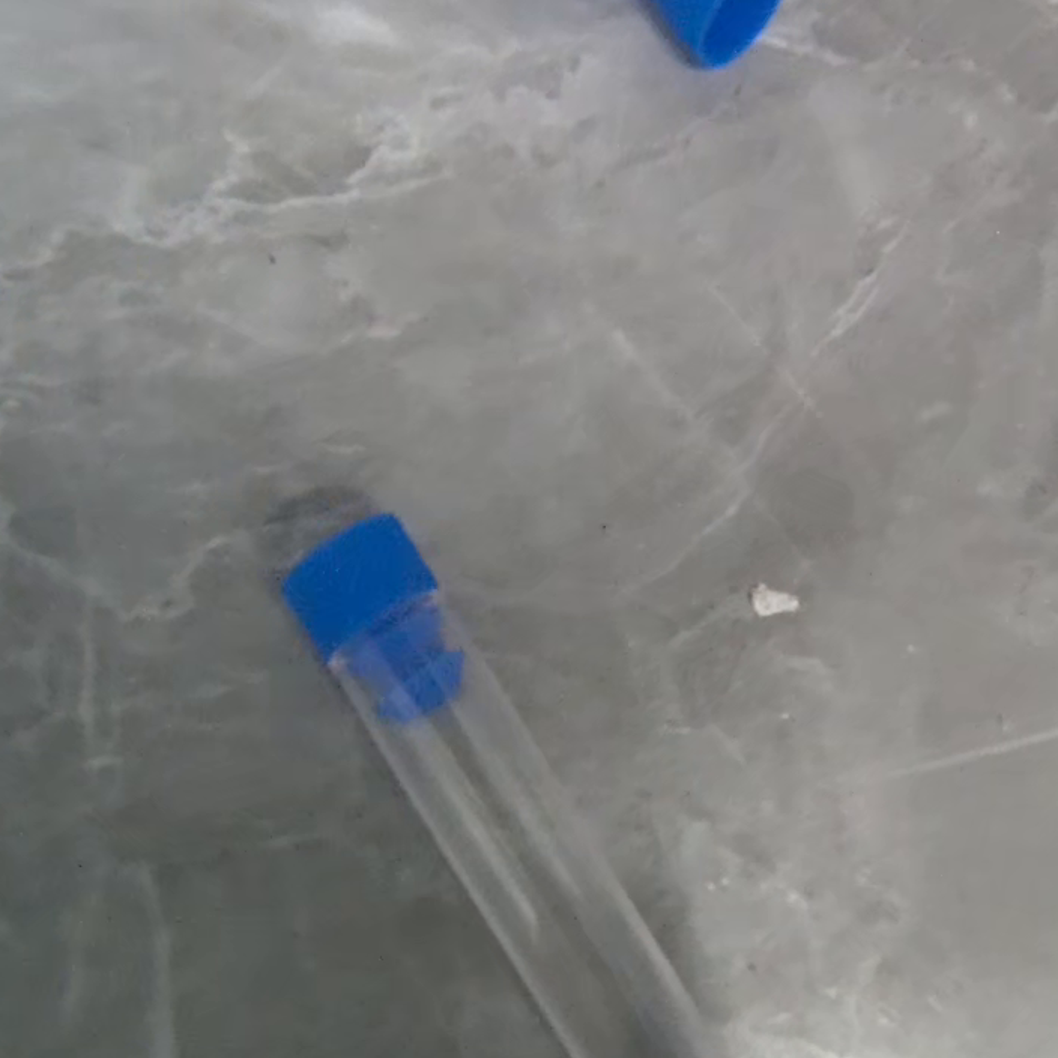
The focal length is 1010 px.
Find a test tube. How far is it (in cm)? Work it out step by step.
Location: (576, 952)
Edges: (560, 1042), (674, 971)
Size in pixels = √((674 - 560)² + (1042 - 971)²) = 134 px
True size ≈ 1.6 cm
Distance from the camera = focal length × true size / size in pixels = 1010 × 1.6 / 134 = 12.1 cm
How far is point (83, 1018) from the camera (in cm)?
11.4
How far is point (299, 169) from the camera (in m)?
0.131
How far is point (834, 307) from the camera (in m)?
0.139
